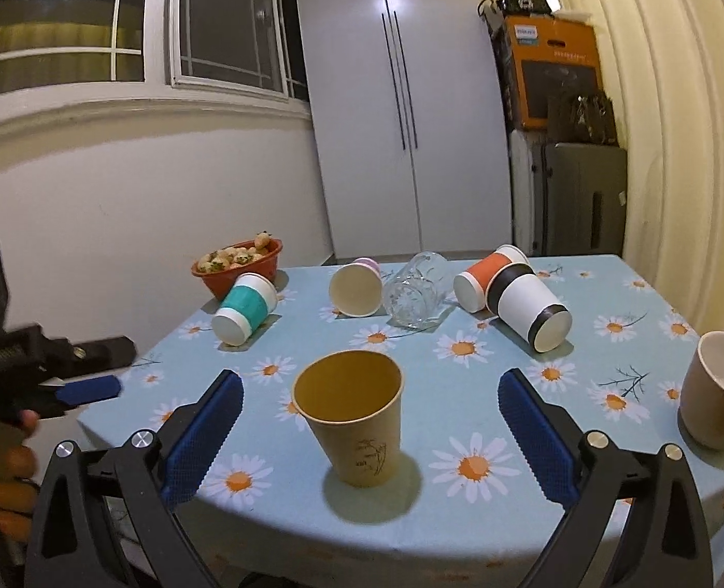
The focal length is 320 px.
distant one of the spot at pixel <383, 116>, the spot at pixel <558, 121>:
the spot at pixel <383, 116>
distant one of the spot at pixel <359, 125>, the spot at pixel <155, 317>:
the spot at pixel <359, 125>
distant one of the spot at pixel <274, 208>, the spot at pixel <504, 339>:
the spot at pixel <274, 208>
camera depth of the spot at pixel <277, 188>:
1.32 meters
